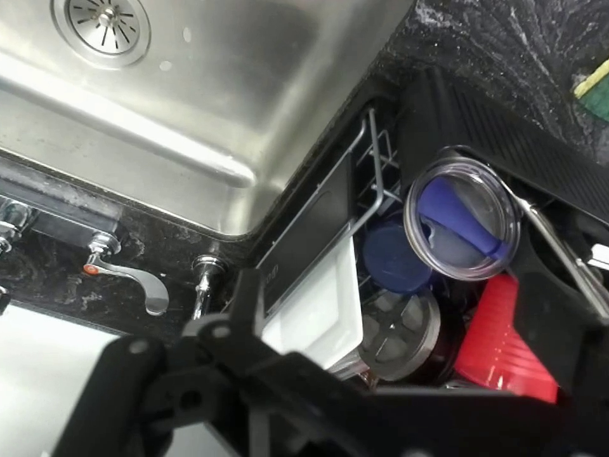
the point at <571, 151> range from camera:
45 cm
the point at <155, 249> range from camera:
65 cm
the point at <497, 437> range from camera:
8 cm
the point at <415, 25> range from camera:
40 cm
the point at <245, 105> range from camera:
64 cm
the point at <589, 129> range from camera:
45 cm
